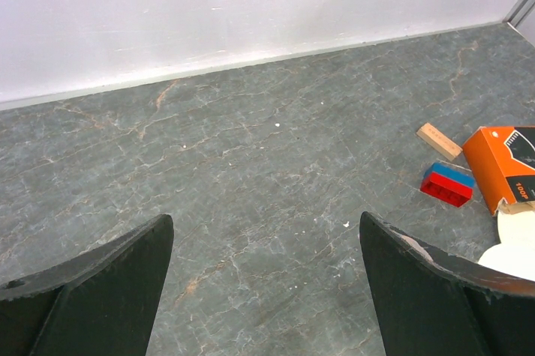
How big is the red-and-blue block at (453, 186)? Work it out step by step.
Physical size ~ 7.1 cm
Opposite edges: (425, 174), (471, 195)
Size in pixels = sqrt((471 - 425)**2 + (195 - 174)**2) = 51 px
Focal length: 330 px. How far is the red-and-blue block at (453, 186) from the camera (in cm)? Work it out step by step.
Distance = focal length * physical size / size in pixels = 330 * 7.1 / 51 = 45.9 cm
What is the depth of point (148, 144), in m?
0.513
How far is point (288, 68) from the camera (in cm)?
62.0
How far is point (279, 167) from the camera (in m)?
0.510
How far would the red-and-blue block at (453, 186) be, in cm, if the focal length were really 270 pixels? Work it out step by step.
Distance = focal length * physical size / size in pixels = 270 * 7.1 / 51 = 37.6 cm
